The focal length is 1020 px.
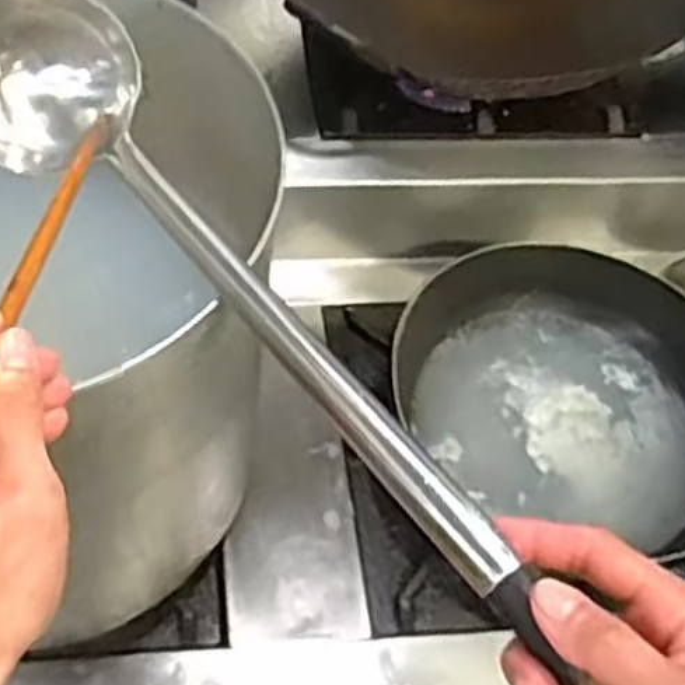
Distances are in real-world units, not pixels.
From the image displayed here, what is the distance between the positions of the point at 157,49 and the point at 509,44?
0.507 metres

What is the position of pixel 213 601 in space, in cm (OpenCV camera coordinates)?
(-9.5, 18.9, 75.5)

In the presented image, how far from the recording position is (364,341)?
895mm

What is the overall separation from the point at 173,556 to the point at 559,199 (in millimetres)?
562

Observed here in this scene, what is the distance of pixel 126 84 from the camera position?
0.544 meters

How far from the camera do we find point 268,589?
0.776 metres

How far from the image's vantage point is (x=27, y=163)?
1.826 feet

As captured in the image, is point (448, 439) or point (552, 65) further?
point (552, 65)

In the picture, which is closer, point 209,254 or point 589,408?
point 209,254

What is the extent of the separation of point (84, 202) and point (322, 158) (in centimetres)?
31.9

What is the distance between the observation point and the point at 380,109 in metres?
0.914

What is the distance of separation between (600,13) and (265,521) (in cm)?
59.0

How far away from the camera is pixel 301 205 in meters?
0.970

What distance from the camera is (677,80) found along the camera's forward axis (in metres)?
0.984

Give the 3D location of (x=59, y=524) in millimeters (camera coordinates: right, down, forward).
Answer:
(-93, 60, 333)

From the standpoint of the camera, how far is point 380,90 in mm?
916

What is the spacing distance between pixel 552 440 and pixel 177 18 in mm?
441

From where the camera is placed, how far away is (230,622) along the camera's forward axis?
30.02 inches

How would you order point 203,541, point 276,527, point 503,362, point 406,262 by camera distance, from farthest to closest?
point 406,262 > point 503,362 > point 276,527 > point 203,541

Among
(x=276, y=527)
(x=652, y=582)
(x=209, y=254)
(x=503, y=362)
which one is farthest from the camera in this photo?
(x=503, y=362)

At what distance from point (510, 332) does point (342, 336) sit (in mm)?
145

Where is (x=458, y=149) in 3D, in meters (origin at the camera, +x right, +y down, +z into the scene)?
(0.104, -0.173, 0.910)

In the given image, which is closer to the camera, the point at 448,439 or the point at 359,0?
the point at 448,439
